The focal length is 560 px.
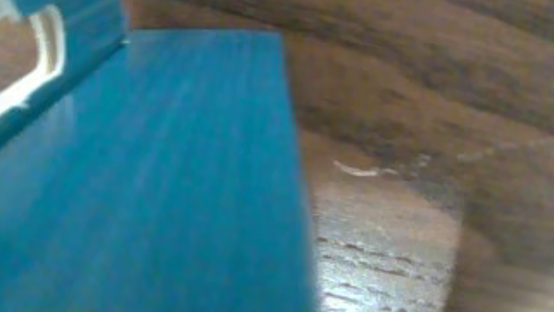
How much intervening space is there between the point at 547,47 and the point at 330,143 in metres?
0.031

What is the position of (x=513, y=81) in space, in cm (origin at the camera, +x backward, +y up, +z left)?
(-7.7, 1.0, -3.1)

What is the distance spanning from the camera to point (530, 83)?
77 millimetres

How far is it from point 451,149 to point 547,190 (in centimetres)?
1.6

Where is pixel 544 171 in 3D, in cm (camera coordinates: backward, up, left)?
(-8.2, -0.2, -3.8)

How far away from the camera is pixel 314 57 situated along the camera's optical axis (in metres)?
0.076

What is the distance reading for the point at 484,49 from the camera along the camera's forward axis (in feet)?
0.247

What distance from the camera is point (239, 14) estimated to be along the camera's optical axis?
0.074 meters

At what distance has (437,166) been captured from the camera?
0.268 feet

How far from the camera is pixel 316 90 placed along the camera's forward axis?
0.078 meters

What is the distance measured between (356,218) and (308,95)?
0.021m

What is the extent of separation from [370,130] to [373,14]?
0.016 meters

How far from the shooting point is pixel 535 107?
0.078 metres

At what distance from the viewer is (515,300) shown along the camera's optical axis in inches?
3.55

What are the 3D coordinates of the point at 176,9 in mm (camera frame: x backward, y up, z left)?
(-74, 19, 13)

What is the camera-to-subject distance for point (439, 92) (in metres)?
0.077

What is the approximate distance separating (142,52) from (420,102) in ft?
0.124
